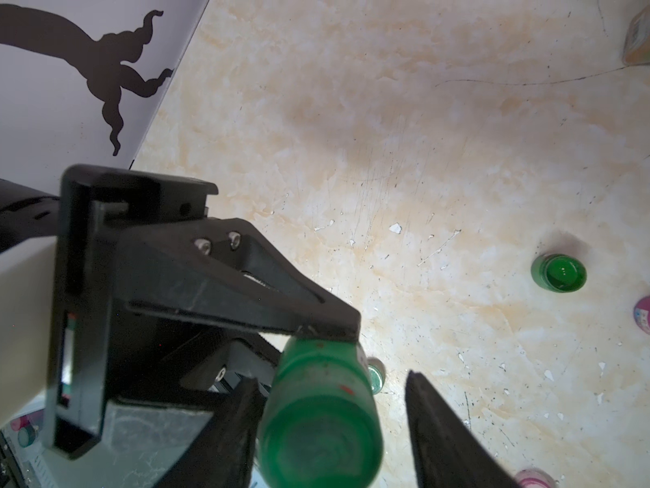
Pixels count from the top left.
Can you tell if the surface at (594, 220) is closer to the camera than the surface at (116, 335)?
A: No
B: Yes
A: No
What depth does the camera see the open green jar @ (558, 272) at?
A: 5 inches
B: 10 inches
B: 10 inches
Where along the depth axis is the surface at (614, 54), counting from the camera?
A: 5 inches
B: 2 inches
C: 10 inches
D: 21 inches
C: 10 inches
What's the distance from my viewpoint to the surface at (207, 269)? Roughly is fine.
3 inches
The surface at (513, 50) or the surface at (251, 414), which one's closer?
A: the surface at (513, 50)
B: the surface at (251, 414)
B: the surface at (251, 414)
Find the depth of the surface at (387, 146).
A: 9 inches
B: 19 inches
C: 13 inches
C: 13 inches
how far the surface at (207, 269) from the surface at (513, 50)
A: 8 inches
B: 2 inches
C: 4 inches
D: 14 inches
D: 14 inches
